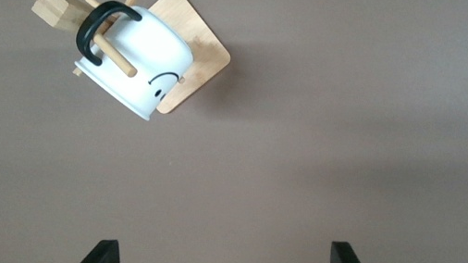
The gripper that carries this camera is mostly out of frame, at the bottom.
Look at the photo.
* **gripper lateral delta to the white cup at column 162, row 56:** left by 3 inches
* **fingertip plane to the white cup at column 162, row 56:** 8 inches
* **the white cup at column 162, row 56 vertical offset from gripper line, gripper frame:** up by 4 inches
